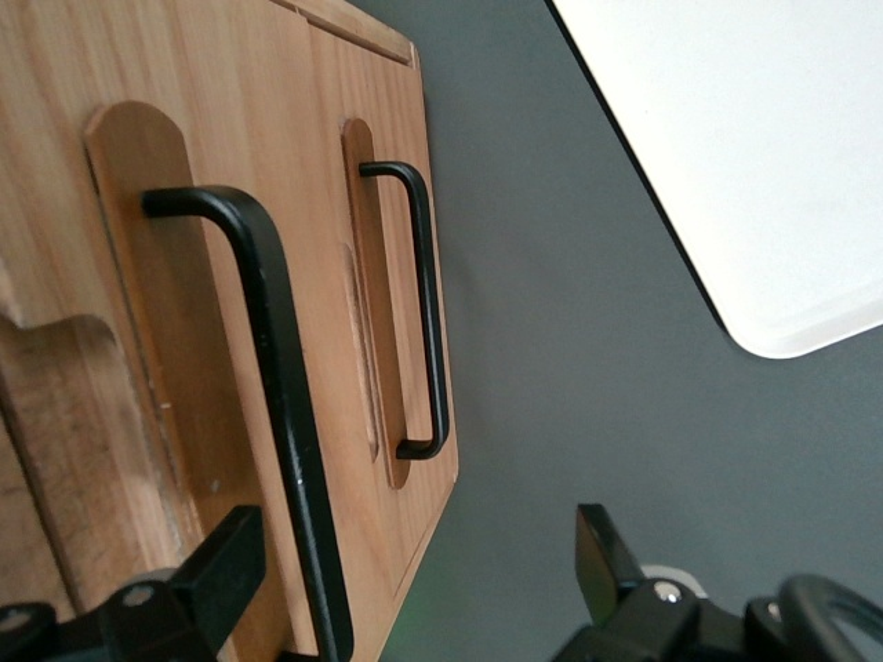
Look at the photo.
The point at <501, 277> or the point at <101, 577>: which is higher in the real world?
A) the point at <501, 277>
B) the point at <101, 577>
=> B
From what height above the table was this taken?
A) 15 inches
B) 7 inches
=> A
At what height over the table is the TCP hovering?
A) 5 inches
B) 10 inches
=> B
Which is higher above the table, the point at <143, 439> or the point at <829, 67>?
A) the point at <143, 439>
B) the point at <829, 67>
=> A
